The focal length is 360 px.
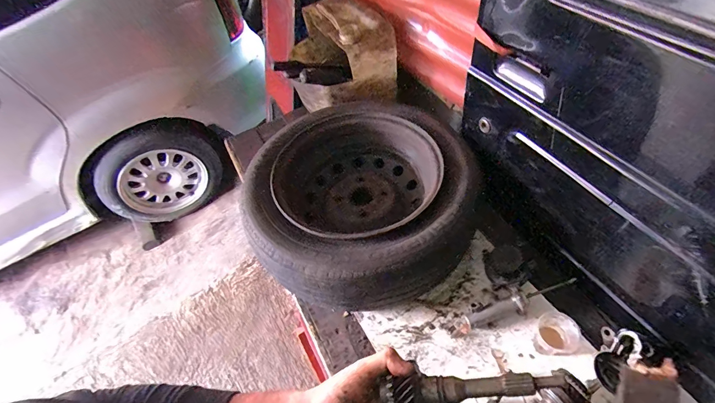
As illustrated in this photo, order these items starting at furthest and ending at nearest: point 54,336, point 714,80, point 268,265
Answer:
point 54,336
point 268,265
point 714,80

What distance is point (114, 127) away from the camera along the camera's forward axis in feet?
4.993

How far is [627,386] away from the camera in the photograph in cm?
33.8

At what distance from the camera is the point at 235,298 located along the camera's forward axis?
1.527 m

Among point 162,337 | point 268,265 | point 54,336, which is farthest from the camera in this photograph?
point 54,336

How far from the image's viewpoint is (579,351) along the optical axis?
68.9cm

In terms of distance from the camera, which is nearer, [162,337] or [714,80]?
[714,80]

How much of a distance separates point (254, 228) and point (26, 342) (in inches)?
65.57

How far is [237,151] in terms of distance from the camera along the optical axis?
1.164 m

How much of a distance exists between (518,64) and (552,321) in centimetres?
47.2

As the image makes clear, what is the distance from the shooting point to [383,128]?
94.7 centimetres

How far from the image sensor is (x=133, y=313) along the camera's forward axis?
166.2 cm

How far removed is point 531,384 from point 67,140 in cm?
184.0

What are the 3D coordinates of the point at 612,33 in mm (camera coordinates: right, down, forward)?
(369, -243, 529)

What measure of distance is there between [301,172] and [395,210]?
24.8cm

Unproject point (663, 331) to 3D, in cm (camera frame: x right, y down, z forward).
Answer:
(55.5, 23.5, 66.1)

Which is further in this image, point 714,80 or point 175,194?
point 175,194

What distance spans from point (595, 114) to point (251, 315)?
53.90 inches

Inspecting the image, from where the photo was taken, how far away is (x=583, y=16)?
0.534 metres

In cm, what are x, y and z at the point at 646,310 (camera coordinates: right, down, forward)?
(54.4, 20.4, 68.6)

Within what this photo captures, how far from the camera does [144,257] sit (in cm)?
188.1

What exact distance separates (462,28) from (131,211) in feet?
5.612

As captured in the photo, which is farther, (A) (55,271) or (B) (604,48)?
(A) (55,271)
